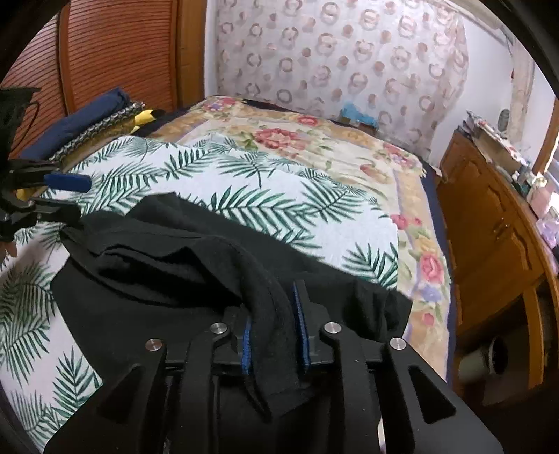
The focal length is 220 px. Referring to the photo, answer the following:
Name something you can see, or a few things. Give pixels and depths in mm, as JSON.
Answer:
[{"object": "black garment", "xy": [182, 265], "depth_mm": 119}]

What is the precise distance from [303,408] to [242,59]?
2279 millimetres

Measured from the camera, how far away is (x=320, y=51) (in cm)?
129.6

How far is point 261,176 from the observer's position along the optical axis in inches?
10.24

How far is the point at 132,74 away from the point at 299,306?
1264 millimetres

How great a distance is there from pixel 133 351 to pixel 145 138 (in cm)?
37.5

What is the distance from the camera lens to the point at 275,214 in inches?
8.66

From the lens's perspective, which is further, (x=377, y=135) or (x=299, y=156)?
(x=377, y=135)

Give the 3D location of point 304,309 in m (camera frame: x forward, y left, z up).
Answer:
(0.089, -0.013, -0.034)

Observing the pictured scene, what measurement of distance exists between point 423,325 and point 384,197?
0.487 m

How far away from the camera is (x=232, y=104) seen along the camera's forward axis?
117.6 centimetres

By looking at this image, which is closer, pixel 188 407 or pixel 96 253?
pixel 188 407

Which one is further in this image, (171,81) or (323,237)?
(171,81)

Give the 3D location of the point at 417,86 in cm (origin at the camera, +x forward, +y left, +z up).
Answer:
(114.1, -115.9, 117.0)

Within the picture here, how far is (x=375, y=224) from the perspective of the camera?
8.77 inches

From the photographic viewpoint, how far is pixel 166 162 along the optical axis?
0.901 ft

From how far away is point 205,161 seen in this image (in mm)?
278

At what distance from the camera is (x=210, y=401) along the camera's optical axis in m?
0.043
